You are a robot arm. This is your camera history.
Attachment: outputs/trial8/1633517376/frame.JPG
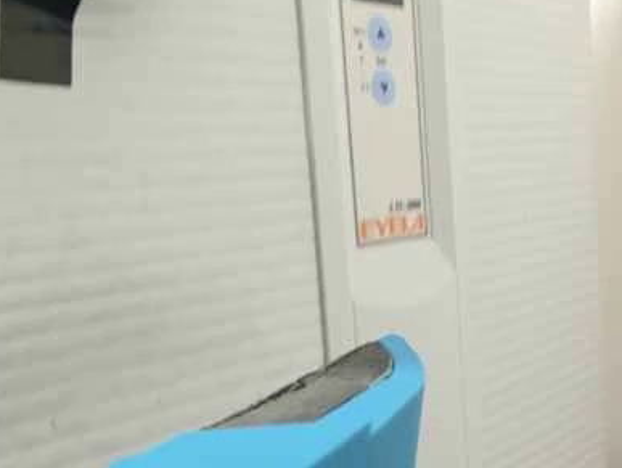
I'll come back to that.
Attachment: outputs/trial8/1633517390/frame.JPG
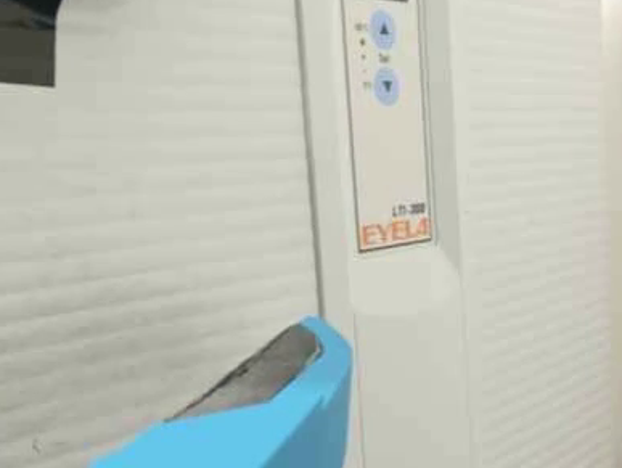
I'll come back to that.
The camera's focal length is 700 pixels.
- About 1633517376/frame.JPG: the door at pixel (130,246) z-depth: 0.167 metres
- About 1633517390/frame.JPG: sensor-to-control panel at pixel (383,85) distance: 0.203 metres
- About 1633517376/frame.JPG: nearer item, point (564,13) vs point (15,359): Point (15,359)
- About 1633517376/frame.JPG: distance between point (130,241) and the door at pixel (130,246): 0.001 metres
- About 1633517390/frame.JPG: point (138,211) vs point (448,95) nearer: Point (138,211)
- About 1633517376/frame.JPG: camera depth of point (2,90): 0.151 metres
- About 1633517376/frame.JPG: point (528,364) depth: 0.259 metres
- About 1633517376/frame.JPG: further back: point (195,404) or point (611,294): Point (611,294)
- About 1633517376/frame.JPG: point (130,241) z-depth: 0.167 metres
